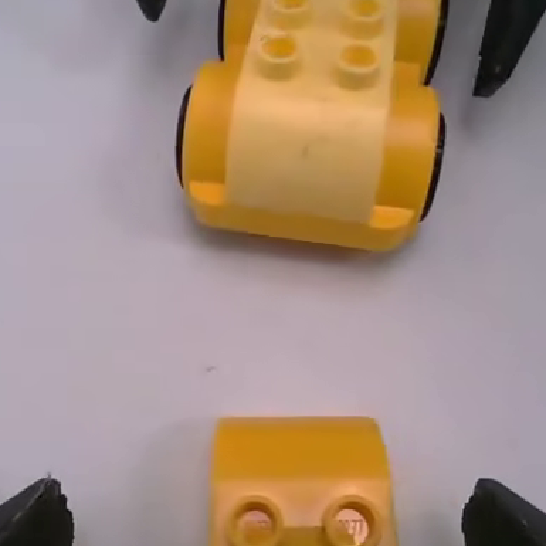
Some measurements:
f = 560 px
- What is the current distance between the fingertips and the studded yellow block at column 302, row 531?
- About 8 mm from the studded yellow block at column 302, row 531.
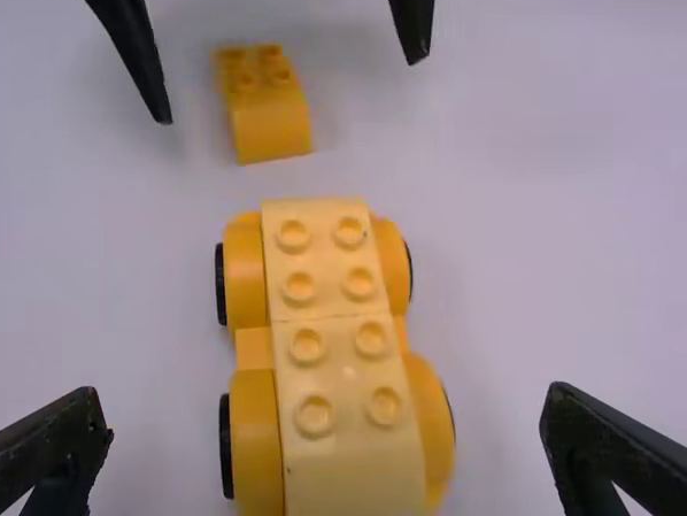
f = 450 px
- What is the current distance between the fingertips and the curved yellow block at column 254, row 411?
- About 22 mm from the curved yellow block at column 254, row 411.
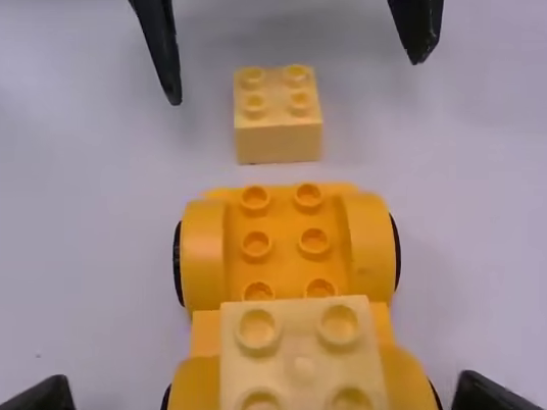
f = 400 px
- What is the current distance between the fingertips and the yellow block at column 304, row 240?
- About 44 mm from the yellow block at column 304, row 240.
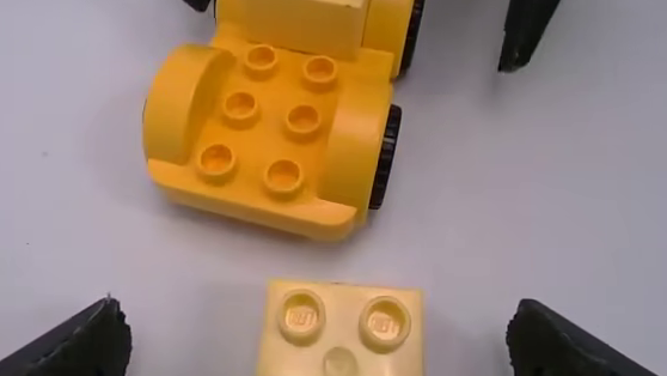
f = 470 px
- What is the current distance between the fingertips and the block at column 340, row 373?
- About 12 mm from the block at column 340, row 373.
